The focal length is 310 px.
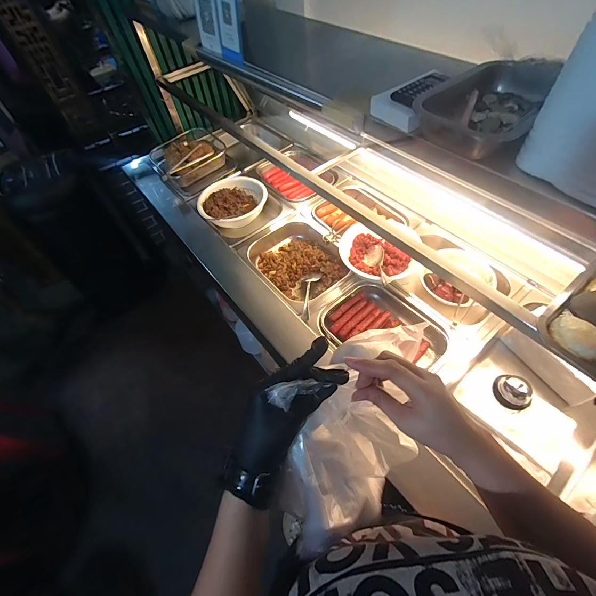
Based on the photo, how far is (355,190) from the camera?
1132 mm

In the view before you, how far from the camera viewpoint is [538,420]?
73.1 cm

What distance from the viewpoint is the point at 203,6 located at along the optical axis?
0.676 m

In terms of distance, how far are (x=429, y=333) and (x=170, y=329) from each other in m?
1.340

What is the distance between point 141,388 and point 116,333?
0.316 meters

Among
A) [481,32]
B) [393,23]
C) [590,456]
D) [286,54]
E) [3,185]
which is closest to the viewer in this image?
[590,456]

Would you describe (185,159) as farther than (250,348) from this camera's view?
No

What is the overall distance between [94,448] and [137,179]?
4.674 ft

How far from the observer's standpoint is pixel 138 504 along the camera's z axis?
134.3 centimetres

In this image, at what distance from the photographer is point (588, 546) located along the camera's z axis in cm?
29.6

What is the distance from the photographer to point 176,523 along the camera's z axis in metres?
1.321

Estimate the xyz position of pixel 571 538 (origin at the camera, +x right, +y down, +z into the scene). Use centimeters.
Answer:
(26.4, 23.1, 29.7)

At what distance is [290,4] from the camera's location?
106.5 cm

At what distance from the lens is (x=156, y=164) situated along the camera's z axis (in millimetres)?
1319

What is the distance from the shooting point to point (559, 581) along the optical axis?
0.225 m

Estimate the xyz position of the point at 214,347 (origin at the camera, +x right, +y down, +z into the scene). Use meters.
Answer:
(-0.465, 0.273, 1.708)

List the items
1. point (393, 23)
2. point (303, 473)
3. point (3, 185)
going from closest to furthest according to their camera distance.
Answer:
1. point (303, 473)
2. point (393, 23)
3. point (3, 185)

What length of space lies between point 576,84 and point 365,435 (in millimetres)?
449

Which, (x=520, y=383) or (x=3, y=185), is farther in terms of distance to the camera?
(x=3, y=185)

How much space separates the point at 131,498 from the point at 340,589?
1.506 m

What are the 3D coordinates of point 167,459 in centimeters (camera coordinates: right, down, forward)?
(-61.2, 76.0, 144.9)

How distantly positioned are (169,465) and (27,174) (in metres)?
1.515

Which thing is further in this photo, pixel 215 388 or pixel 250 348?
pixel 215 388
